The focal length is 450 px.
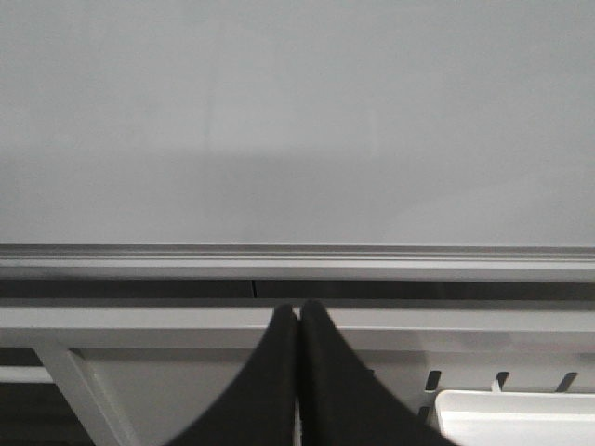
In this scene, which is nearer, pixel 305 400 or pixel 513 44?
pixel 305 400

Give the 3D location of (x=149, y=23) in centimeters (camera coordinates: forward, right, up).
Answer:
(19.6, -6.5, 8.1)

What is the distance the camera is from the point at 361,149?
0.230m

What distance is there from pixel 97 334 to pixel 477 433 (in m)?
0.226

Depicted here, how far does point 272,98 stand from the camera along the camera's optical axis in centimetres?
21.5

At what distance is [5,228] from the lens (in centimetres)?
23.7

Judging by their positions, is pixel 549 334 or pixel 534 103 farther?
pixel 549 334

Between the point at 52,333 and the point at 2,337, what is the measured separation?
1.06 inches

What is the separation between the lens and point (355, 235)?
25.4 cm

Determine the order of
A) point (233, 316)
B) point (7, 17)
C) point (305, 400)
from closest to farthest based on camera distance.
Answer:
point (305, 400), point (7, 17), point (233, 316)

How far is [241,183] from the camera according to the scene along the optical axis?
0.237 metres

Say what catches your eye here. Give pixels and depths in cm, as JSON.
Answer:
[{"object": "white tray", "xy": [515, 418], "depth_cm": 27.9}]

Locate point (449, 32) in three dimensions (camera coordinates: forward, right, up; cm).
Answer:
(20.4, 6.6, 8.1)

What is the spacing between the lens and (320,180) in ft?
0.780

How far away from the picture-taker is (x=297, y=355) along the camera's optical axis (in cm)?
8.8

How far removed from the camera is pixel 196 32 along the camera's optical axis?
198 millimetres

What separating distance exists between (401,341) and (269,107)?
0.501 feet

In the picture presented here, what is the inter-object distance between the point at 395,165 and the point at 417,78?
0.044 meters
